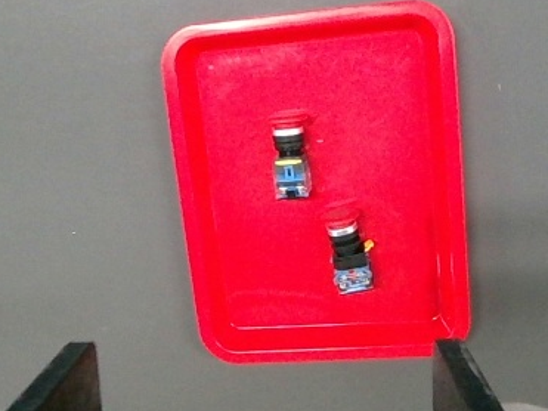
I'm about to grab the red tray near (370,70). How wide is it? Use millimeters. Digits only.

263

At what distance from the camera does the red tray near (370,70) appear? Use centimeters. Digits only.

53.1

